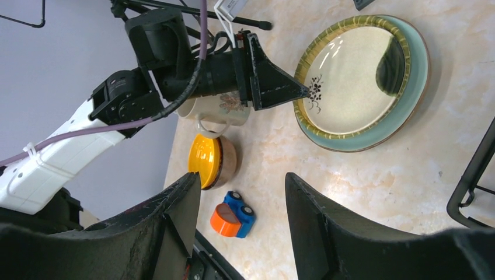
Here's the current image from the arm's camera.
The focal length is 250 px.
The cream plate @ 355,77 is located 28 cm from the end effector's fingertips.
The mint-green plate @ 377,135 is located 25 cm from the end effector's fingertips.
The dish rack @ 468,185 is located 23 cm from the end effector's fingertips.
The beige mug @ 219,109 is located 37 cm from the end effector's fingertips.
